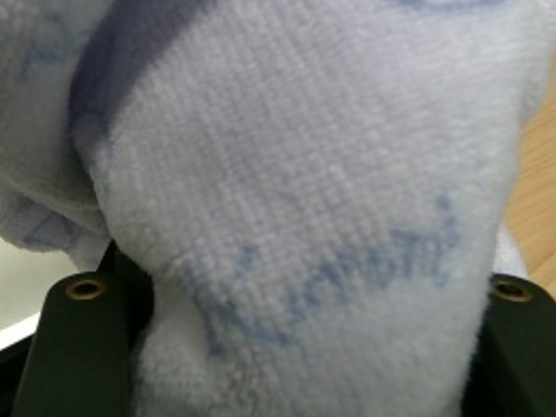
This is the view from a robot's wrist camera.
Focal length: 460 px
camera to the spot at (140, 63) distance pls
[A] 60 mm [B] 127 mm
A
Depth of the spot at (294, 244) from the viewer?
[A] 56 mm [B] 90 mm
A
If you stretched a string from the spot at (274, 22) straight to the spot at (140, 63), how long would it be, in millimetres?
19 mm
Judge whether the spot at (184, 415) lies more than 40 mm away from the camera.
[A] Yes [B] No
A
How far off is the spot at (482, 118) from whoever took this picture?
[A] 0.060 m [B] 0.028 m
A
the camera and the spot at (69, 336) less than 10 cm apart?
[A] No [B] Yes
B
